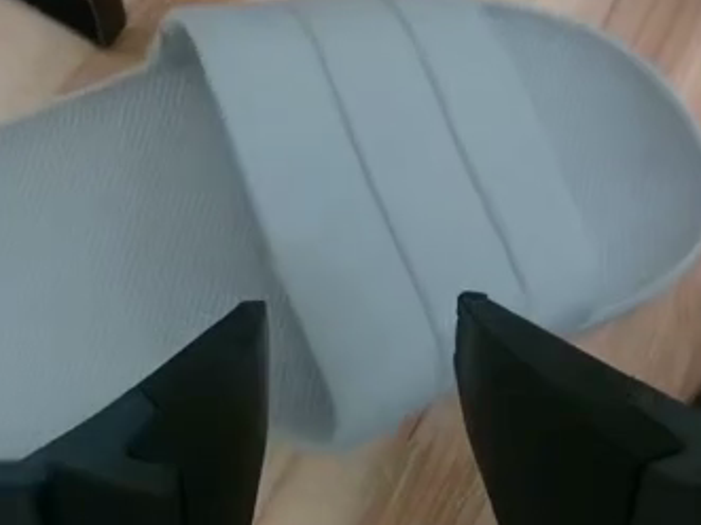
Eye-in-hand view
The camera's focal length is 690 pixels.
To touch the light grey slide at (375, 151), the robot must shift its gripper 1 centimeter right, 2 centimeters up and 4 centimeters forward.
